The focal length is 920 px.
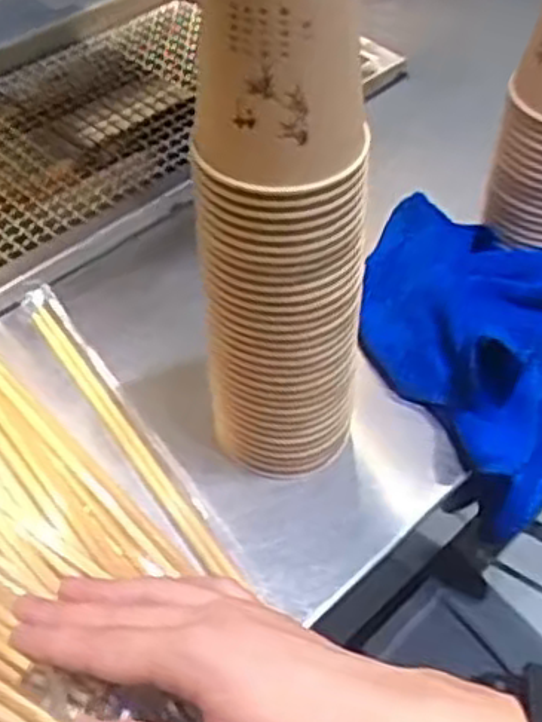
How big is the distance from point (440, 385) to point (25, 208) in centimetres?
33.2

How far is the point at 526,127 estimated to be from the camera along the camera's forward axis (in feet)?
1.653

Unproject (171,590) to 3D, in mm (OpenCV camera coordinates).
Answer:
(-41, 95, 386)

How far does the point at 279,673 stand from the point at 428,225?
0.289 meters

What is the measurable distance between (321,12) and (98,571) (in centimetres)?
27.0

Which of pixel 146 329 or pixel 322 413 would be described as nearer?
pixel 322 413

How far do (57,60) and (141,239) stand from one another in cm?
28.0

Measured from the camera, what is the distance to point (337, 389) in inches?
17.48

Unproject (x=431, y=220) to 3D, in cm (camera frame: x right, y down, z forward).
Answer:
(9.4, -8.2, 53.7)

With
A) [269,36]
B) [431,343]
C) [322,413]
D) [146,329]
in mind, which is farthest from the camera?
[146,329]

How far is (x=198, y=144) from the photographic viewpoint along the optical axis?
0.357 metres

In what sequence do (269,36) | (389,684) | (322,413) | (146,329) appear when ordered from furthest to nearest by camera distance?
(146,329) > (322,413) > (389,684) > (269,36)

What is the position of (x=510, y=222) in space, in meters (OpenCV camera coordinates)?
(0.147, -0.086, 0.569)

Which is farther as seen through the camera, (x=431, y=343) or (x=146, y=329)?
(x=146, y=329)

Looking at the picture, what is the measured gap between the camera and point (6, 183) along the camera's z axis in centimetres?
67.1

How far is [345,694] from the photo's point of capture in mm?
337

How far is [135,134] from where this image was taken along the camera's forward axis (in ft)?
2.320

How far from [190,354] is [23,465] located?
11.7 centimetres

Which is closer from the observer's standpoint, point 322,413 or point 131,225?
point 322,413

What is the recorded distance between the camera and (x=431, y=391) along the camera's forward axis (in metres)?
0.505

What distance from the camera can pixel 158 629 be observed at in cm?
35.4

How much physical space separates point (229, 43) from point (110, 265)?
0.289 meters

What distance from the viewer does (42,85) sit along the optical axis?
759mm
